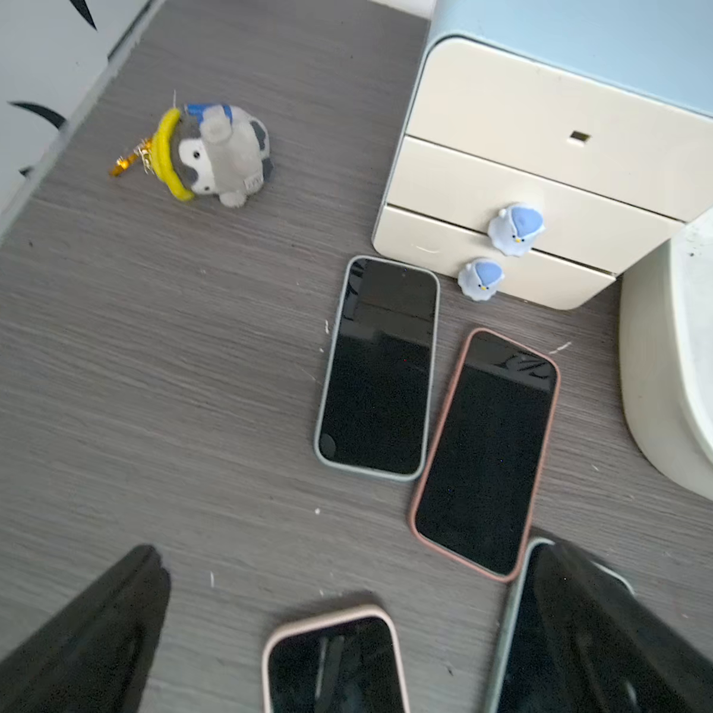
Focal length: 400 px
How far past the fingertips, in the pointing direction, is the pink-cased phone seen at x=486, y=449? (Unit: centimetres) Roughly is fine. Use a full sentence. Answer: Depth-wise, along the approach, the pink-cased phone seen at x=486, y=449 lies in front of the fingers by 15 centimetres.
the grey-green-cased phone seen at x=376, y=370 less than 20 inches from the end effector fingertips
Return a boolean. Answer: True
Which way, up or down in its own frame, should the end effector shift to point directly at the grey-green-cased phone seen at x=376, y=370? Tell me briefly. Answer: You'd move down.
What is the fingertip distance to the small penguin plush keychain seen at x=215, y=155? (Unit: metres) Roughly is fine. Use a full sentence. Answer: Measured from the fingertips, the small penguin plush keychain seen at x=215, y=155 is 0.26 metres away.
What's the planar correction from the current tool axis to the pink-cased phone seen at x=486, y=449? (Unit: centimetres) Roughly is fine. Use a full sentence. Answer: The gripper should go 10 centimetres to the right and 10 centimetres down.
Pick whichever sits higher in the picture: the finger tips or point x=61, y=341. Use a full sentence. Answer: In the picture, point x=61, y=341 appears higher than the finger tips.
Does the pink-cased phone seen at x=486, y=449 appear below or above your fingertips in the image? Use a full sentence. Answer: The pink-cased phone seen at x=486, y=449 appears above the fingertips in the image.
